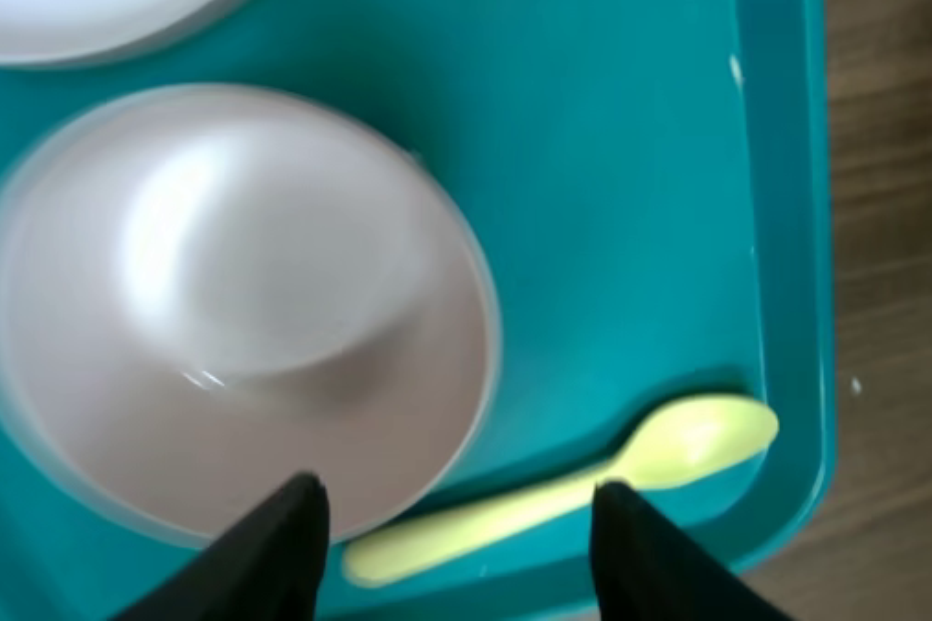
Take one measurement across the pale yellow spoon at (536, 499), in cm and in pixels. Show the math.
Physical size ~ 15.8 cm
Edge pixels: (349, 574), (766, 408)
Size in pixels = sqrt((766 - 349)**2 + (574 - 408)**2) = 449 px
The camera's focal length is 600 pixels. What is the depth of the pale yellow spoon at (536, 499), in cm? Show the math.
Distance = focal length * physical size / size in pixels = 600 * 15.8 / 449 = 21.1 cm
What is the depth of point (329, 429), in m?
0.187
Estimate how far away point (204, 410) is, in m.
0.183
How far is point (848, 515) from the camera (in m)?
0.237
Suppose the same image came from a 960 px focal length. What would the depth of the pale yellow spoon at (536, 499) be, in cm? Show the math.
Distance = focal length * physical size / size in pixels = 960 * 15.8 / 449 = 33.8 cm
